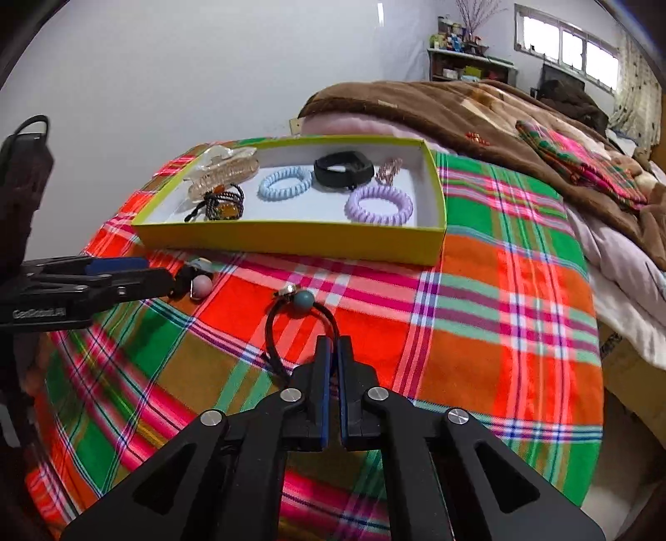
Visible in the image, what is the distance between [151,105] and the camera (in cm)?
58.4

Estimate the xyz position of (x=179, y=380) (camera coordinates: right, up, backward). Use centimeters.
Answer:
(-9.3, -6.1, -12.8)

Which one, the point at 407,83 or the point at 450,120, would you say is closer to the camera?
the point at 450,120

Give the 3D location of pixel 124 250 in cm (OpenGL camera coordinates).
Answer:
(-23.8, 3.4, -22.3)

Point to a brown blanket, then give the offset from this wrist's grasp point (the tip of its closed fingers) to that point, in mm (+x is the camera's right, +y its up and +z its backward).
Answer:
(479, 108), offset (383, 480, -344)

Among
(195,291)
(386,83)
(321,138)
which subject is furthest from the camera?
(386,83)

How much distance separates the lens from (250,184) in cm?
25.8

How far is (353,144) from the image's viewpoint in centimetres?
24.8

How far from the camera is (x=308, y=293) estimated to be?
15.3cm

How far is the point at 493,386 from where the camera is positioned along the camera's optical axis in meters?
0.11

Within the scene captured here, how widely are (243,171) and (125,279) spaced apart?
0.18m

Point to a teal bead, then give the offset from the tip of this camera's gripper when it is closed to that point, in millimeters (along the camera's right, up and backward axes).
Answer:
(306, 300), offset (-16, 24, -22)

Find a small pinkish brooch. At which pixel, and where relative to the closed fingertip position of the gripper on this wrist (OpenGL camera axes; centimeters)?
[389, 169], offset (5.9, 15.0, -11.3)

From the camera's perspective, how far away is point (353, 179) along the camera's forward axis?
21.7cm

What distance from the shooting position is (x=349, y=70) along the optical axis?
1089 millimetres

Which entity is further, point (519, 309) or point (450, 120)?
point (450, 120)

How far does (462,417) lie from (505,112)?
849 mm

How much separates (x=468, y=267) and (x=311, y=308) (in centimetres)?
10.9

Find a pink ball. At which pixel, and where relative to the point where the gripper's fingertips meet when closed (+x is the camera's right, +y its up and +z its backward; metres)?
(200, 285), offset (-0.092, 0.032, -0.032)

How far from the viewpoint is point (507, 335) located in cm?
12.3

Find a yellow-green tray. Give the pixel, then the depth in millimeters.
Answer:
(291, 241), 170 millimeters

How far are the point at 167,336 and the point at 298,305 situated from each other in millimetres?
97
